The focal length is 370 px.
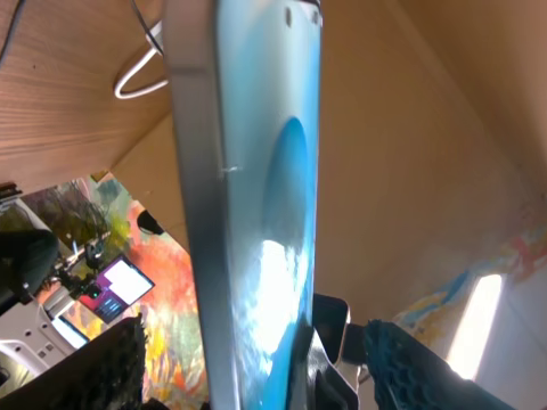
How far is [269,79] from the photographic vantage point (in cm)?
6.9

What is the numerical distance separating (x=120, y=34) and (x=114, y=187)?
2.26m

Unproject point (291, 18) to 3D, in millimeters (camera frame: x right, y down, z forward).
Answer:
(4, -38, 76)

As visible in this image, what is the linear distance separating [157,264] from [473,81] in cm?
238.0

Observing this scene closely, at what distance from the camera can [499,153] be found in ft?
2.76

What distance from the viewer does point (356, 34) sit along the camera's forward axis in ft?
2.68

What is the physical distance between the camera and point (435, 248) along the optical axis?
3.027 ft

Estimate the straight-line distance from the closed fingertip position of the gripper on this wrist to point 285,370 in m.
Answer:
0.03

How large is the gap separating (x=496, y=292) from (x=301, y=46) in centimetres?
215.4

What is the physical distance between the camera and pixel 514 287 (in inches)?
78.29

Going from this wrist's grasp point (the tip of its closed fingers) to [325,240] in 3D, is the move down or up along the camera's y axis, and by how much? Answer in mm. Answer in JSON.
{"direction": "down", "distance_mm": 58}

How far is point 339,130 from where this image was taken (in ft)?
2.87

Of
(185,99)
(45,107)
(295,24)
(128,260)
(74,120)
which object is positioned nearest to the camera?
(185,99)

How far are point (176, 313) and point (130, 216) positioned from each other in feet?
2.71

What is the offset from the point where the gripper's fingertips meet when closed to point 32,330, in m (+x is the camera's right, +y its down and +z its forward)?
(-0.284, 0.116, 0.333)

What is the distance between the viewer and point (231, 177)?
0.06 metres

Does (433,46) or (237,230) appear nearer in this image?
(237,230)

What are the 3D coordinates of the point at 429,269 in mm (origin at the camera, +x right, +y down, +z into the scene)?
(392, 163, 939)

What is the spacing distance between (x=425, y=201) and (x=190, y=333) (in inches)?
95.47

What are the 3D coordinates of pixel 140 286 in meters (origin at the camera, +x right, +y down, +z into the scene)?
(-0.930, 0.570, 2.553)

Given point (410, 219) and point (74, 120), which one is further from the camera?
point (410, 219)

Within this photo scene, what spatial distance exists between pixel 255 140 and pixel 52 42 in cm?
37.3

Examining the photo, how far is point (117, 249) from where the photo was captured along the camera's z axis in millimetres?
2556

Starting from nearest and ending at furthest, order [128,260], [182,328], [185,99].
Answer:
[185,99]
[128,260]
[182,328]

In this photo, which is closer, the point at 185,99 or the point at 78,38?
the point at 185,99

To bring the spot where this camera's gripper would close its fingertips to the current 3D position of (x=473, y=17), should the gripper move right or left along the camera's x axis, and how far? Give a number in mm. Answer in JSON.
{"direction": "right", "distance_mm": 343}

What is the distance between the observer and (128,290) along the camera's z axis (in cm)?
253.2
